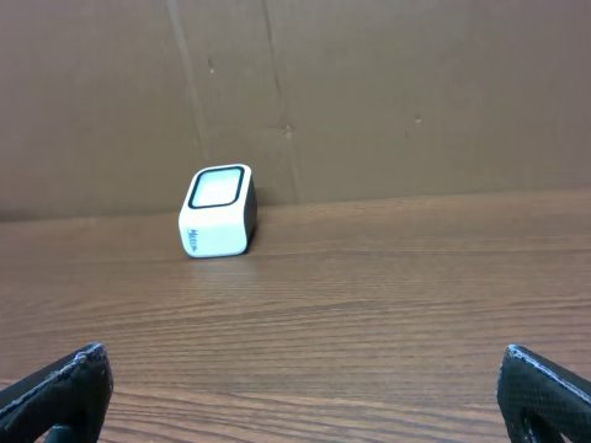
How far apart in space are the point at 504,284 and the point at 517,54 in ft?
1.02

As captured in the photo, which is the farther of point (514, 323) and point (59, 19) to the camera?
point (59, 19)

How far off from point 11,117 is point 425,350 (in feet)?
2.63

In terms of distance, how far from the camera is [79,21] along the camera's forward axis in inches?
24.47

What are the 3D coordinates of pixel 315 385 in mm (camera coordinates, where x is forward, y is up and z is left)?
(320, -132, -16)

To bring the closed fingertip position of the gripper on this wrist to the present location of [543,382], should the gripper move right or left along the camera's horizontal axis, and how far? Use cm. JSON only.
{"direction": "right", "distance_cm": 4.7}

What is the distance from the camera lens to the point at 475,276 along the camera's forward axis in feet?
1.36

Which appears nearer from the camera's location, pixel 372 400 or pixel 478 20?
pixel 372 400

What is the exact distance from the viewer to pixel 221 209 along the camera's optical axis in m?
0.53

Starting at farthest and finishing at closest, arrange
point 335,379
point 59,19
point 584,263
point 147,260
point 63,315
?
point 59,19 → point 147,260 → point 63,315 → point 584,263 → point 335,379

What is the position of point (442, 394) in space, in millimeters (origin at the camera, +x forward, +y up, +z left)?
(293, -128, -109)

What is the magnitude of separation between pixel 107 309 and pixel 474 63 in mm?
557

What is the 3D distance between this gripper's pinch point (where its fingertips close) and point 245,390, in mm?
258

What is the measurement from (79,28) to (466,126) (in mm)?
609

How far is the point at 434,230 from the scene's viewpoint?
0.51 metres

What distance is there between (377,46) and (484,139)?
0.20 meters

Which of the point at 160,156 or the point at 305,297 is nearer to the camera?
the point at 305,297

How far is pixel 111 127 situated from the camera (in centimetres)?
69.2

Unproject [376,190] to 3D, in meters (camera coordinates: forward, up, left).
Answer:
(0.632, 0.050, -0.128)

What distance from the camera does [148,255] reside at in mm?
578

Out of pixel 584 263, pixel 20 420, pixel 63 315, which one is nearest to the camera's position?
pixel 20 420

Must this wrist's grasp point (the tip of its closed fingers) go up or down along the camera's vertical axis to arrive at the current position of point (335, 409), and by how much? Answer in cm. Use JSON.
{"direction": "down", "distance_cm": 10.6}

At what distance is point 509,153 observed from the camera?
1.844 ft

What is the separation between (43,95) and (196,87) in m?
0.29

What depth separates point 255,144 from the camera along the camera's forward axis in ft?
2.12

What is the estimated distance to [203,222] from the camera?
1.719 ft

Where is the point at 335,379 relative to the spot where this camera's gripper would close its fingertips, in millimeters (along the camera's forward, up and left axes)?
(227, -94, -31)
